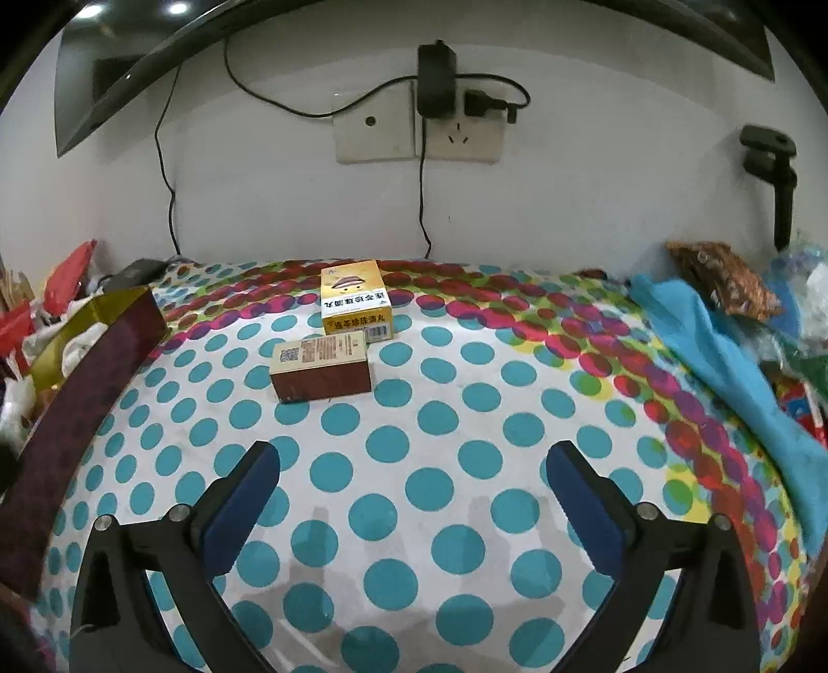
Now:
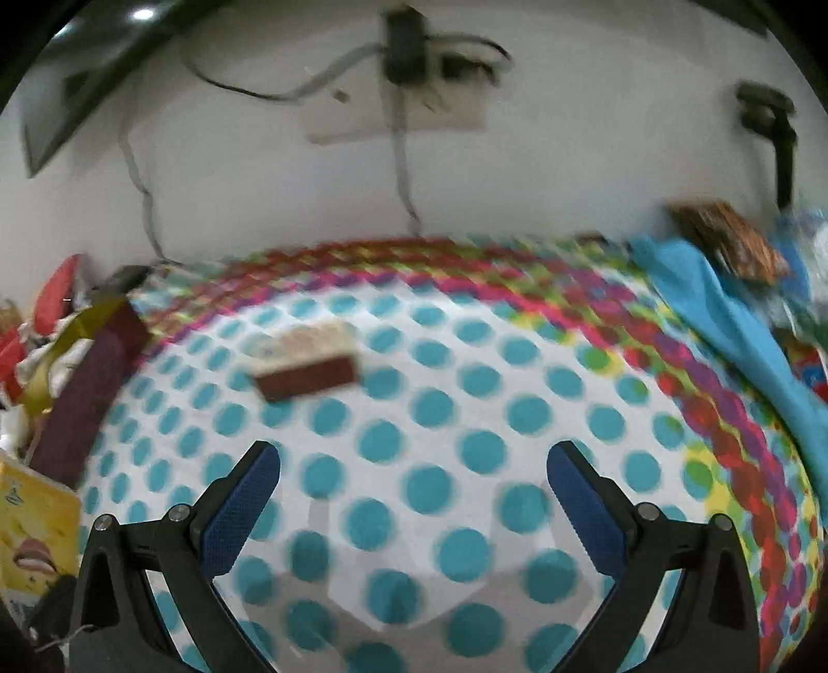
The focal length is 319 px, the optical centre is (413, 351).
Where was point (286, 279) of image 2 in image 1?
[304, 290]
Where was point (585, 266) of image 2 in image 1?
[585, 300]
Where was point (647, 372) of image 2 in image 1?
[635, 399]
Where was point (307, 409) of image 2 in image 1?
[320, 410]
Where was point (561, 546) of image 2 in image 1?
[548, 547]
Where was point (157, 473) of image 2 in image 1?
[167, 457]
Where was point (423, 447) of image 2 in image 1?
[426, 451]
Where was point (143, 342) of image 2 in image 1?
[158, 334]
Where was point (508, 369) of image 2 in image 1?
[508, 388]
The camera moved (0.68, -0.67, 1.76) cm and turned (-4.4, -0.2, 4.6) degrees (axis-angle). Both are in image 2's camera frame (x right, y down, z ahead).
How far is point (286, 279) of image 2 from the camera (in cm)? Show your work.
Same point in image 1: (304, 290)
Lens distortion: too large to triangulate
Depth by eye ≈ 28.7 cm
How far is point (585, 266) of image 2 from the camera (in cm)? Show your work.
Same point in image 1: (585, 300)
Lens distortion: too large to triangulate
Depth by eye ≈ 25.6 cm
